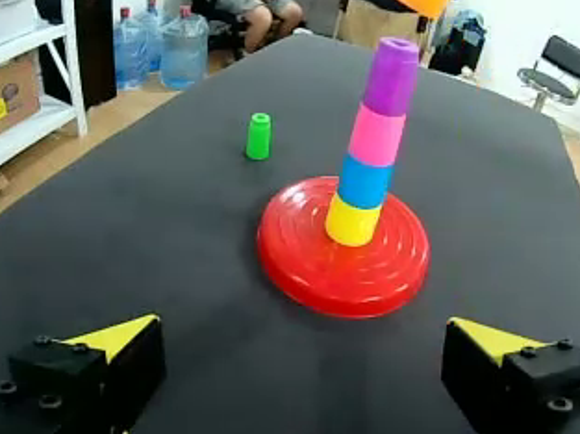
To grasp the purple cylinder at (397, 56), the gripper must open about 3.3 cm.
When the purple cylinder at (397, 56) and the green cylinder at (260, 121) are compared by distance to the camera, the closer is the purple cylinder.
